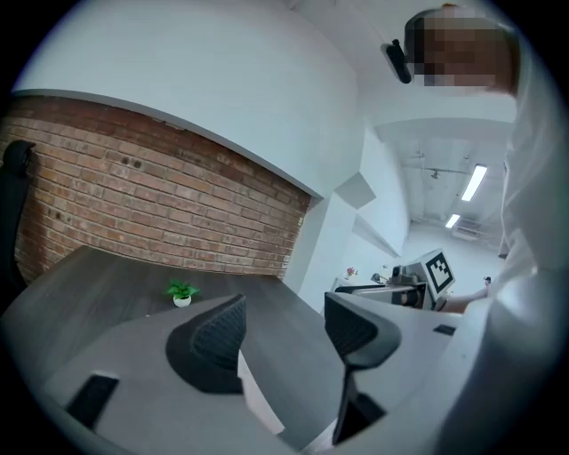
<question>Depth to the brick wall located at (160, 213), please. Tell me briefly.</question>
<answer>The camera is 50.3 cm from the brick wall located at (160, 213).</answer>
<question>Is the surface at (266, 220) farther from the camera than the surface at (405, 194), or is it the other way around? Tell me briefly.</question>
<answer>the surface at (405, 194)</answer>
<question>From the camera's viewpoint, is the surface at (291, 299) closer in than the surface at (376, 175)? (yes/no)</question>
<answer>yes</answer>
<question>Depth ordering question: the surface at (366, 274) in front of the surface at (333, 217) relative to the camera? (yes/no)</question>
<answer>no</answer>
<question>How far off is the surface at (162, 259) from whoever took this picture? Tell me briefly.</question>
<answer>53.5 cm, roughly.</answer>
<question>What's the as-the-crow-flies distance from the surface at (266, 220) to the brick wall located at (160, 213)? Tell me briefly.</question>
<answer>Approximately 59.0 cm.</answer>
